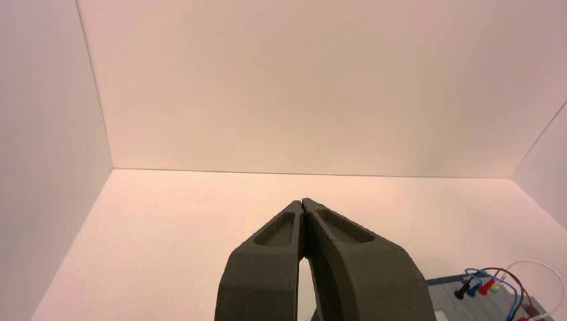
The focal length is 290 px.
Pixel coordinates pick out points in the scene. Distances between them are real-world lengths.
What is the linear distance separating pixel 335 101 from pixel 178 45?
0.350 m

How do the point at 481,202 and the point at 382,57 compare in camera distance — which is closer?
the point at 382,57

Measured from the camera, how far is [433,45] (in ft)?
1.997

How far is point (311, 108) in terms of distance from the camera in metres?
0.664

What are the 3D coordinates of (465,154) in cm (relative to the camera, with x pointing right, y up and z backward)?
(50.7, 1.9, -79.8)

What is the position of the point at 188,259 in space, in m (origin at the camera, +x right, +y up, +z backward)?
(-0.172, -0.182, -0.528)

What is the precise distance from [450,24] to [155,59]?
60.0 cm

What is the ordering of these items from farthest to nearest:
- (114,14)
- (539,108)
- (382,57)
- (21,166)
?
(539,108) > (382,57) > (114,14) > (21,166)

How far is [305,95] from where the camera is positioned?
2.110 feet

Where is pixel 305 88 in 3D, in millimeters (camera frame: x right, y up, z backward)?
(51, 159, -635)

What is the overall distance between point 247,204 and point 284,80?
0.940 feet

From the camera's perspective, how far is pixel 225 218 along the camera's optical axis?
0.616 m

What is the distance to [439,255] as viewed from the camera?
1.985 feet

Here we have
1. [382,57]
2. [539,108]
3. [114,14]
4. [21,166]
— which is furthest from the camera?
[539,108]

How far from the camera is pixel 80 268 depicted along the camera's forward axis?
1.609ft

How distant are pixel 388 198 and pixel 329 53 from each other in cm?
38.3

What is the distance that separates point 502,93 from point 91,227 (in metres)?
0.962

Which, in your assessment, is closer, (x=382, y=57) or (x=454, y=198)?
(x=382, y=57)

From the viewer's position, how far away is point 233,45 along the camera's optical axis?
0.566 m

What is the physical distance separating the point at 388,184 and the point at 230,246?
0.456 meters

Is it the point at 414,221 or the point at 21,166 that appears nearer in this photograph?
the point at 21,166

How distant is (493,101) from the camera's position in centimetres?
70.8

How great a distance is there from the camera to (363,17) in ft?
1.848
